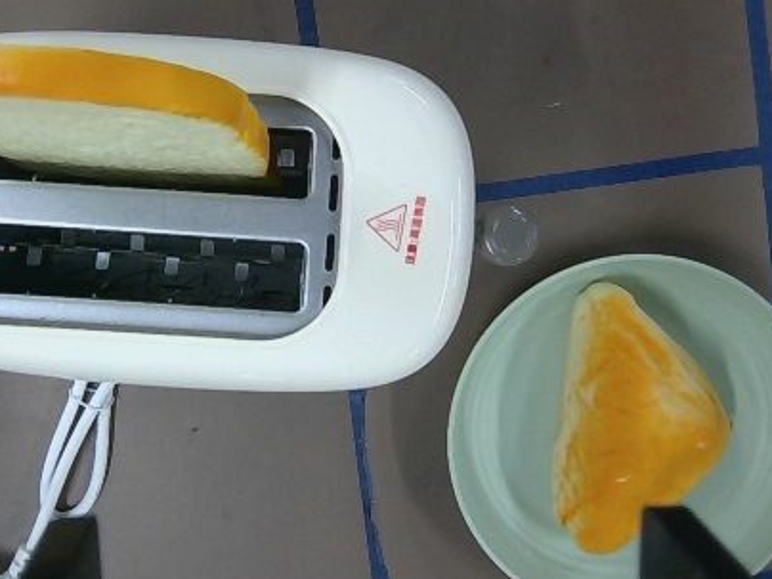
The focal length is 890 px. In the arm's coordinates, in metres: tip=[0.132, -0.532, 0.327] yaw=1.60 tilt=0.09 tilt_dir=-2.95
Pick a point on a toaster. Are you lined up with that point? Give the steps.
Toaster: at (314, 276)
Spot straight below the gripper: (339, 359)
Error right in the picture ≈ -0.008 m
Error up in the picture ≈ 0.030 m
Picture right, in the arm's axes = (cos(yaw), sin(yaw)) = (cos(1.60), sin(1.60)) = (-0.029, 1.000)
Picture up, in the arm's axes = (-sin(yaw), cos(yaw)) = (-1.000, -0.029)
Move = error right × picture right + error up × picture up = -0.008 × (-0.029, 1.000) + 0.030 × (-1.000, -0.029) = (-0.030, -0.009) m
Goal = tip + move = (0.132, -0.532) + (-0.030, -0.009) = (0.102, -0.541) m
Length of the move = √((-0.030)² + (-0.009)²) = 0.031 m
Lined up (within 0.02 m)? 0.031 ≥ 0.02, so no
